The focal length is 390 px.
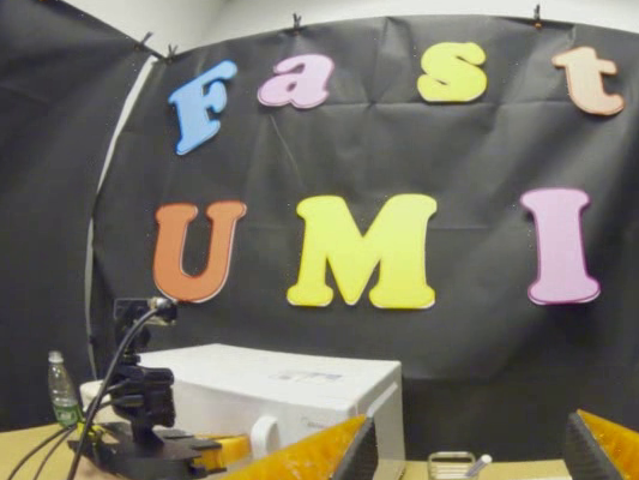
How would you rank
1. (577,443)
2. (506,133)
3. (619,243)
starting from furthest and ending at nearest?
(506,133), (619,243), (577,443)

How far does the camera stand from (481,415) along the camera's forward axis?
0.684m

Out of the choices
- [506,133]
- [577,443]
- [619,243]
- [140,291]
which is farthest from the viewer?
[140,291]

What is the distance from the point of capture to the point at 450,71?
0.929m

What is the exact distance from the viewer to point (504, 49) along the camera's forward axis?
89.8 cm

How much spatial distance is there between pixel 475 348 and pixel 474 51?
91.9cm

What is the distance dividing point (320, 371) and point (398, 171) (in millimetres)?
568

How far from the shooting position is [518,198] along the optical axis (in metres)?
0.780

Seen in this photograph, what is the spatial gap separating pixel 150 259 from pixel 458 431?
3.128 feet

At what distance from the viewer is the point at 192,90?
119.0 centimetres

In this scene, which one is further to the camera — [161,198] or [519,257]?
[161,198]

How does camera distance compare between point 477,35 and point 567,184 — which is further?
point 477,35

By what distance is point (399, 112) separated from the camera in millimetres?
941

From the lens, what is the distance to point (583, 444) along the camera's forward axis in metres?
0.093

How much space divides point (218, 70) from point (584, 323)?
137.7cm

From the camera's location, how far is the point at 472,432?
2.229 feet

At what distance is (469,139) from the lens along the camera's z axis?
0.862 metres

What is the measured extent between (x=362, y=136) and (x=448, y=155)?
0.230m

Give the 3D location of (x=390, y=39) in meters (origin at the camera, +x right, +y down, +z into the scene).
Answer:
(0.158, -0.701, 1.024)

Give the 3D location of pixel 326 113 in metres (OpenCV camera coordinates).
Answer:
(-0.001, -0.388, 1.007)

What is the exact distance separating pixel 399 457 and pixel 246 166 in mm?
873

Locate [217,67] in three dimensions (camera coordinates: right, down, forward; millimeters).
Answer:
(-406, -660, 1188)

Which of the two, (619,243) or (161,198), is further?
(161,198)
